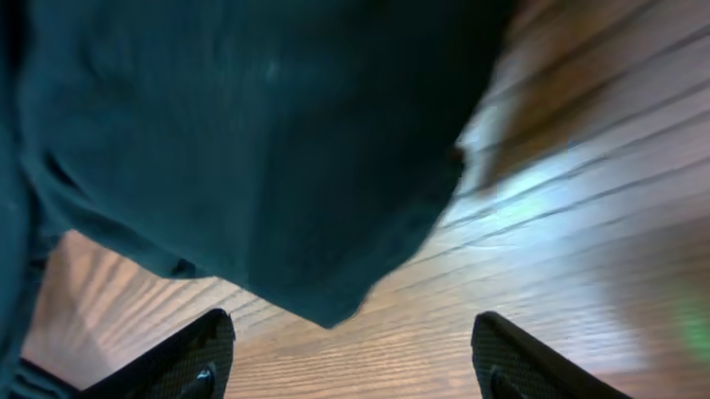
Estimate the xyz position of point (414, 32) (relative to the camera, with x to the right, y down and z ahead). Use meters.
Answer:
(0.015, -0.039, 0.085)

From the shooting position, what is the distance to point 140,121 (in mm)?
121

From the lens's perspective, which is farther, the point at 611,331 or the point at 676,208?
the point at 611,331

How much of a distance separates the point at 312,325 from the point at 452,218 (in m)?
0.10

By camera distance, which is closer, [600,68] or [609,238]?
[600,68]

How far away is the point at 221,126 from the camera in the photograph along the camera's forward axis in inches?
4.40

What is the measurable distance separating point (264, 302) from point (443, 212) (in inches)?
4.42

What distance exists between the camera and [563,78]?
8.5cm

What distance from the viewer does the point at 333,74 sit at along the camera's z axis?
0.303ft

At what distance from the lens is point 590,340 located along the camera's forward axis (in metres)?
0.14

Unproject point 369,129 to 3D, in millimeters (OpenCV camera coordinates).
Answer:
(5, -19, 100)

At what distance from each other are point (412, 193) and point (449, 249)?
0.03 meters

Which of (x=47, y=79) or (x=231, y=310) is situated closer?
(x=47, y=79)

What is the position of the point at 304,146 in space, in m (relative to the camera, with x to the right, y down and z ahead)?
(-0.014, -0.015, 0.105)

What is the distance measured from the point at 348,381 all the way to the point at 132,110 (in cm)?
18.6

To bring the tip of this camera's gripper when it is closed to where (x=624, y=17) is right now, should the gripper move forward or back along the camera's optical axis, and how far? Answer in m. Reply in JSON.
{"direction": "back", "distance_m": 0.020}

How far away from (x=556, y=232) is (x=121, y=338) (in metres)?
0.31

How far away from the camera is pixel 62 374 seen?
402 mm

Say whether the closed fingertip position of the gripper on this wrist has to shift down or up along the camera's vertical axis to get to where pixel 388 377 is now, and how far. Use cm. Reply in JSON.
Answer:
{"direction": "down", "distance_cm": 6.6}

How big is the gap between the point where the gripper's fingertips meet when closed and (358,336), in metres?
0.09

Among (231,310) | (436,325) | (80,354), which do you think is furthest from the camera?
(80,354)

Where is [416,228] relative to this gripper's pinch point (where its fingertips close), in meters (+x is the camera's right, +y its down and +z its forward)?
(0.022, -0.024, 0.027)

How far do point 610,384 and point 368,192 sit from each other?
0.14 meters

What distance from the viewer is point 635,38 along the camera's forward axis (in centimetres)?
7.6

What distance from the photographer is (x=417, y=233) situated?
12.4 centimetres

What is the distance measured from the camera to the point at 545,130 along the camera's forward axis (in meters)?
0.09

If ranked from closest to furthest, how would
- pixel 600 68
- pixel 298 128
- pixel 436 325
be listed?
1. pixel 600 68
2. pixel 298 128
3. pixel 436 325
